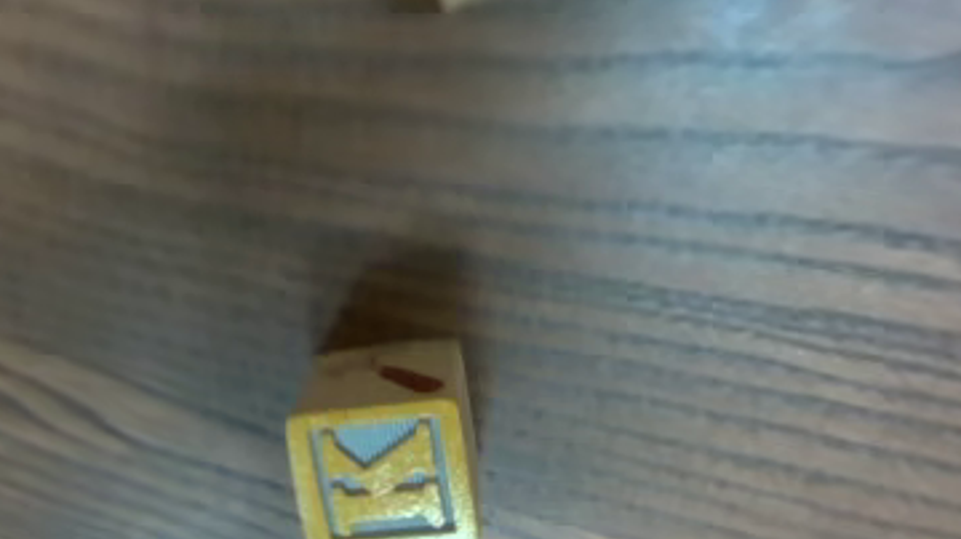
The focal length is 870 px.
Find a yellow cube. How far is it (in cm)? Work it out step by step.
Location: (380, 425)
Edge pixels: (292, 459), (472, 442)
Size in the image = √((472 - 292)² + (459 - 442)²) = 181 px
Real size ≈ 3.1 cm
Distance = focal length × real size / size in the image = 870 × 3.1 / 181 = 14.9 cm
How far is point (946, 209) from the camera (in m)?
0.155
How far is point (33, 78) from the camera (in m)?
0.165
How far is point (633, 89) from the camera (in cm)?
15.4
